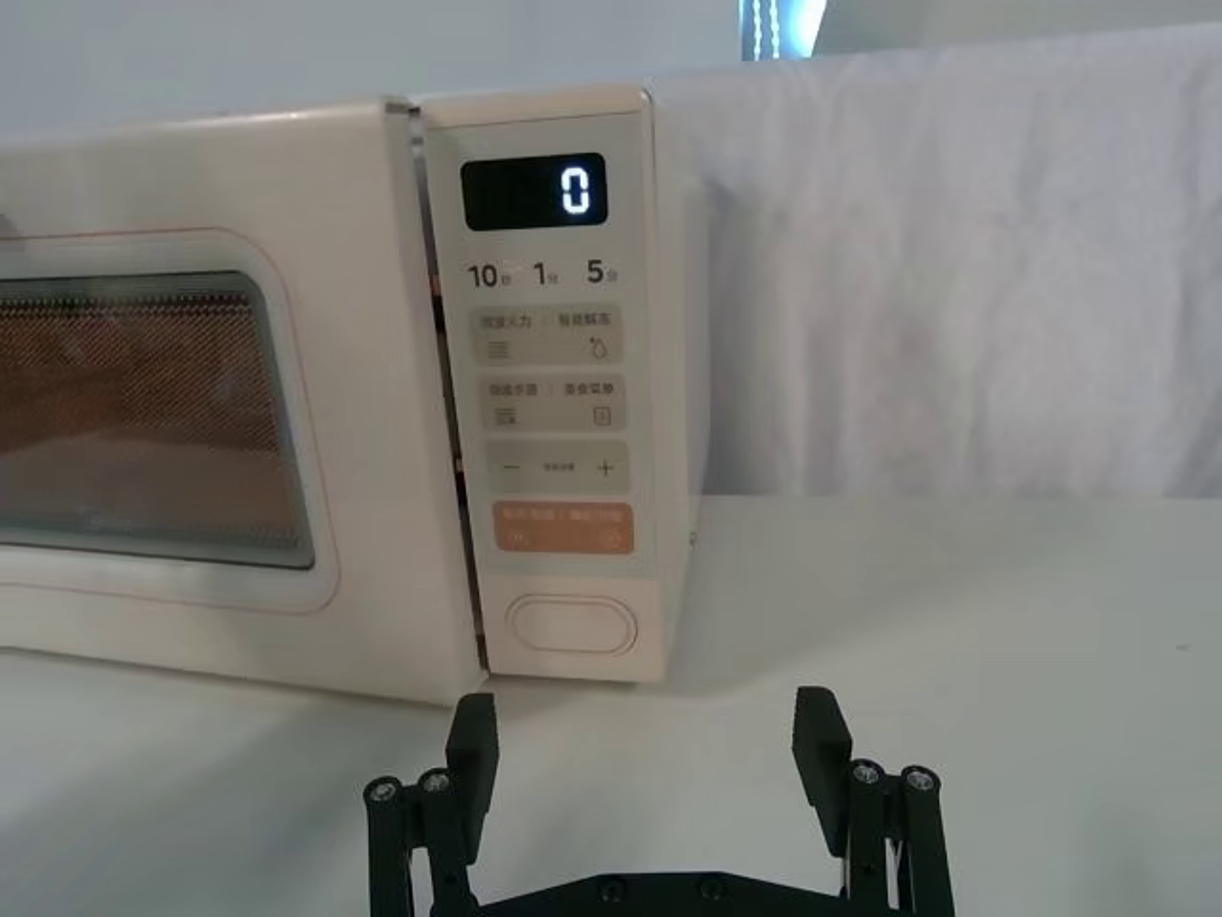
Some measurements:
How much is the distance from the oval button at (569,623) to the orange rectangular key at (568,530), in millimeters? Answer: 45
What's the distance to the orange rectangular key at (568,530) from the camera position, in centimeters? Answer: 30.8
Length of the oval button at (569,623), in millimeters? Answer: 57
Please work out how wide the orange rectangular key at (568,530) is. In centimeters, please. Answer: 2.2
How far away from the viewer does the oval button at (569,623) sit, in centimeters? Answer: 32.4
